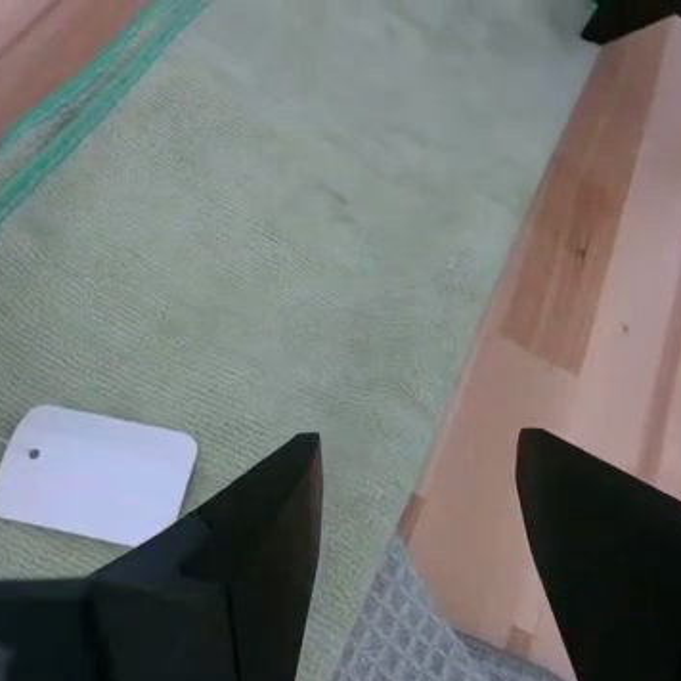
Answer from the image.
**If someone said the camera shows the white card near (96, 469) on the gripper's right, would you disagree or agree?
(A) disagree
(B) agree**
A

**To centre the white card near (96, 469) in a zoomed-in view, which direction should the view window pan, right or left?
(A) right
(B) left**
B

